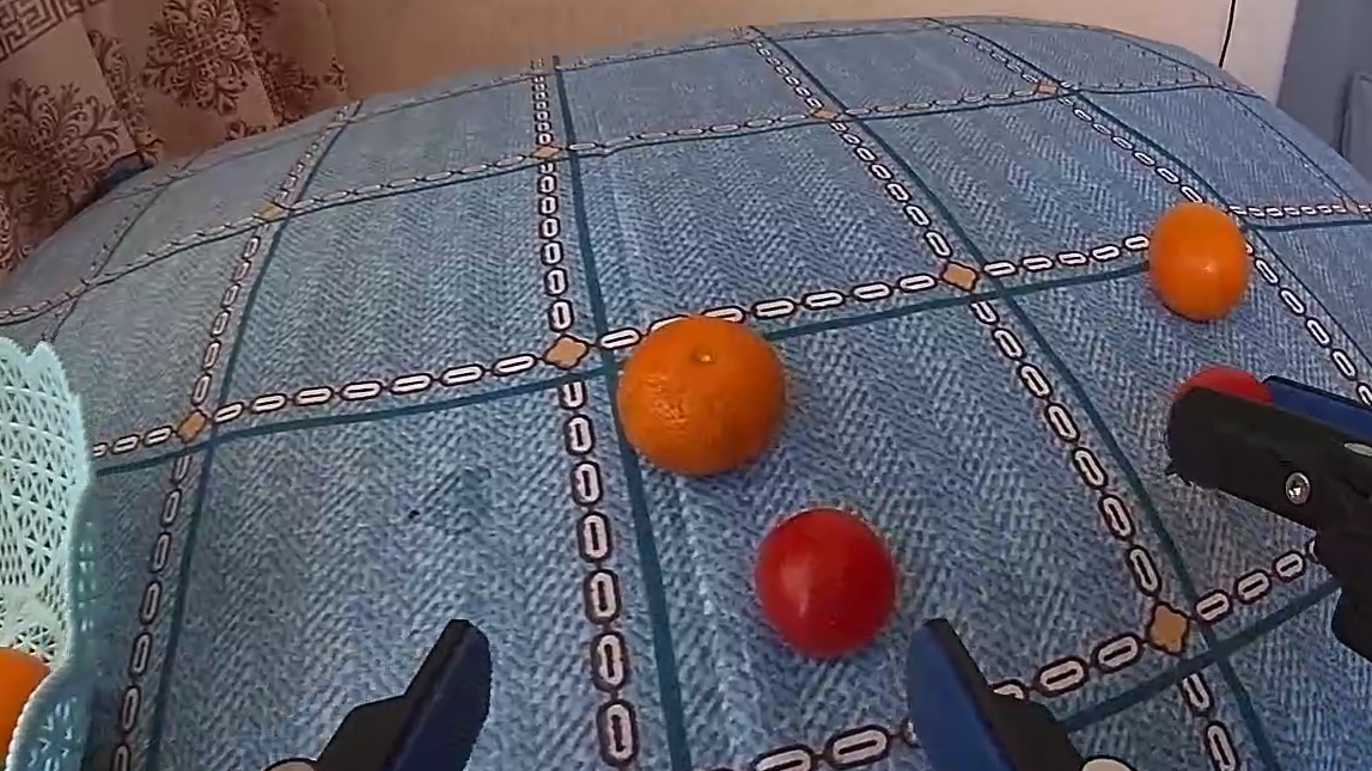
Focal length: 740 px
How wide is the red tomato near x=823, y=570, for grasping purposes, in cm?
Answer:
I'd estimate 2.7 centimetres.
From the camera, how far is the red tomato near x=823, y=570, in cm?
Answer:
Somewhere near 13.7 centimetres.
